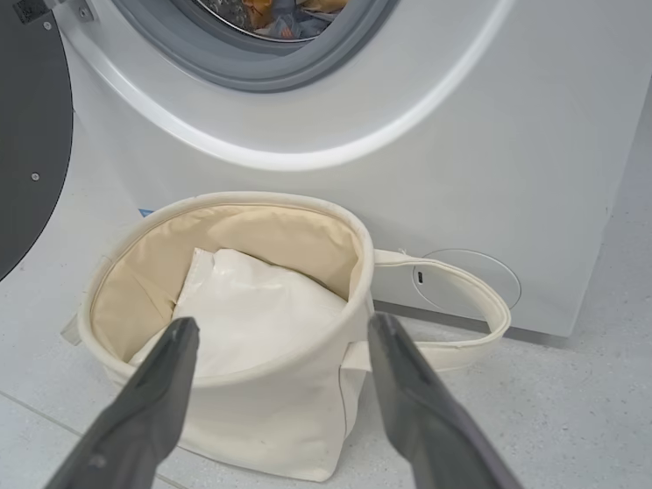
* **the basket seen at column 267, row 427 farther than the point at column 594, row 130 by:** 58 mm
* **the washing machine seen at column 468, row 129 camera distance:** 369 mm
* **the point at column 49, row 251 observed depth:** 955 mm
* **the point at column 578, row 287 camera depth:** 442 mm
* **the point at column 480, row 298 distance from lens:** 391 mm
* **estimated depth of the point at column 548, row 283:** 453 mm
